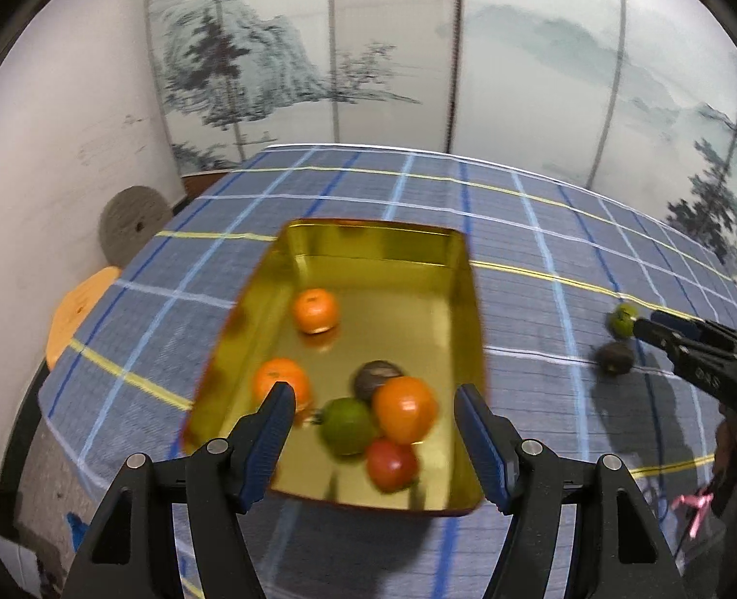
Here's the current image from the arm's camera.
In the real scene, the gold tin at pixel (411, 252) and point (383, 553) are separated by 261 mm, point to point.
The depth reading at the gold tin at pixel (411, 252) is 295 mm.
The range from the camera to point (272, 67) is 885 mm.
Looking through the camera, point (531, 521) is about 43 mm away.
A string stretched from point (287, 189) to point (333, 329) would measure 294 mm.
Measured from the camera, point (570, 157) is 702 mm away.
